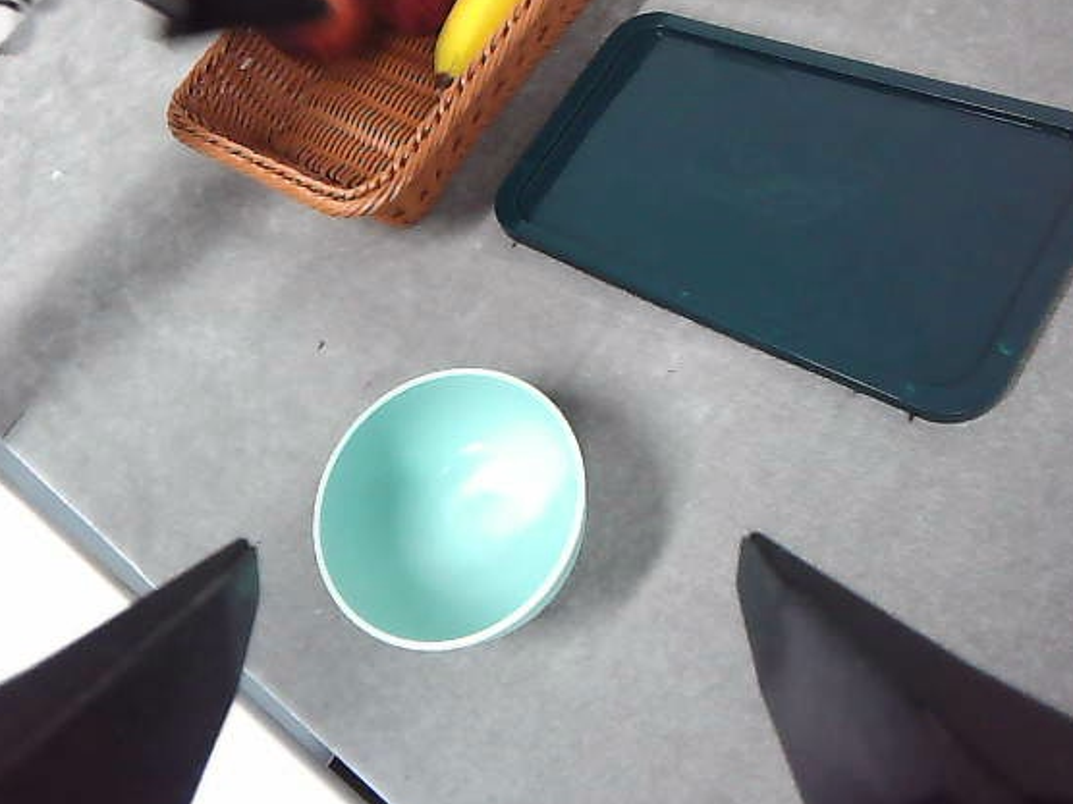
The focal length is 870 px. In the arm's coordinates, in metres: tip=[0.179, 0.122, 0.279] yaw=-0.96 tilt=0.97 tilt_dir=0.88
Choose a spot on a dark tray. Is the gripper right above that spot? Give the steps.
Dark tray: at (813, 203)
Spot straight below the gripper: (737, 770)
Gap right in the picture ~ 0.069 m
Gap up in the picture ~ 0.242 m
Picture right, in the arm's axes = (cos(yaw), sin(yaw)) = (cos(-0.96), sin(-0.96)) = (0.574, -0.819)
Picture up, in the arm's axes = (-sin(yaw), cos(yaw)) = (0.819, 0.574)
Move = gap right * picture right + gap up * picture up = 0.069 * (0.574, -0.819) + 0.242 * (0.819, 0.574) = (0.238, 0.082) m
New position = tip + move = (0.179, 0.122) + (0.238, 0.082) = (0.417, 0.204) m
Length of the move = sqrt(0.238**2 + 0.082**2) = 0.252 m
Lined up (within 0.02 m)? 0.252 >= 0.02, so no
